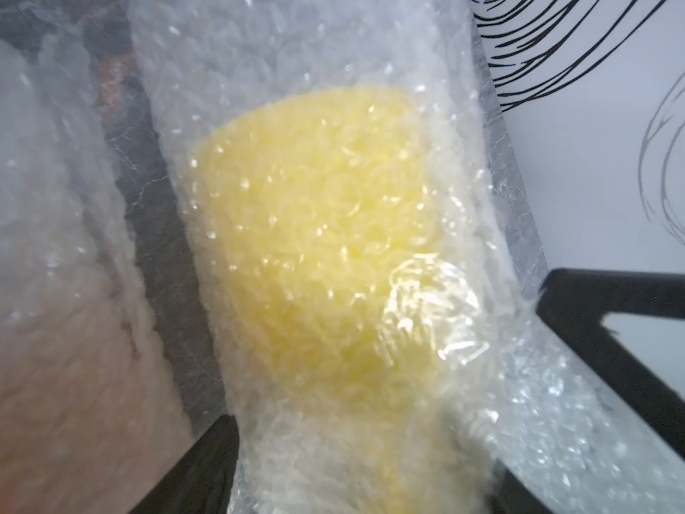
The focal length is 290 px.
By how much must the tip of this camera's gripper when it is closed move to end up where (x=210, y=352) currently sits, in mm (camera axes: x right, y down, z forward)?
(-50, -15, 19)

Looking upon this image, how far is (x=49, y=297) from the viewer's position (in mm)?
88

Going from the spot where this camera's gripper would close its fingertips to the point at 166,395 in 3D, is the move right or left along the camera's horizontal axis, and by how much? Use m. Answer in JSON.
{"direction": "left", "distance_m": 0.062}

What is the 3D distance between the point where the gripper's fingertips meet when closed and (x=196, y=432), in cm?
5.6

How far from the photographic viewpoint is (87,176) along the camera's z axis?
96mm

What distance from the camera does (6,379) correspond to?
81mm

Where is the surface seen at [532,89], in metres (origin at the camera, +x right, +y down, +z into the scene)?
(0.215, -0.178, 0.332)

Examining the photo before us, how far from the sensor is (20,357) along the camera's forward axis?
0.272ft

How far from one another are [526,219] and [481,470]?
297 mm

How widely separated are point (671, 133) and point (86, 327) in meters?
0.446

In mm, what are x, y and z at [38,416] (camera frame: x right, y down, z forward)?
(-92, 45, 84)

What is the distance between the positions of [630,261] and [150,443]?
44.4cm

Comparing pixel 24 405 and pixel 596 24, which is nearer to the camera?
pixel 24 405

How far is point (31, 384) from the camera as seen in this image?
0.274 feet

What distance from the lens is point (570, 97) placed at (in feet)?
1.028

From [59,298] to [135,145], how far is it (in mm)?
56

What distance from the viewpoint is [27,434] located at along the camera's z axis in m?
0.082

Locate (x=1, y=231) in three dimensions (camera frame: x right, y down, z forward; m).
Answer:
(-0.103, -0.007, 0.083)

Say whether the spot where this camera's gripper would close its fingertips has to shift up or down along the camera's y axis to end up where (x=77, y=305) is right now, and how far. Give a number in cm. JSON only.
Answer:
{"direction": "up", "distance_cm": 3.6}

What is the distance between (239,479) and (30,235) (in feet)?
0.354

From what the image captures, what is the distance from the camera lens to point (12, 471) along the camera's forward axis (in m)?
0.080

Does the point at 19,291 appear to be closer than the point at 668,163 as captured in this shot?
Yes

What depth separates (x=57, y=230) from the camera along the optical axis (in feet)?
0.297

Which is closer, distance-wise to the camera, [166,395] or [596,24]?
[166,395]
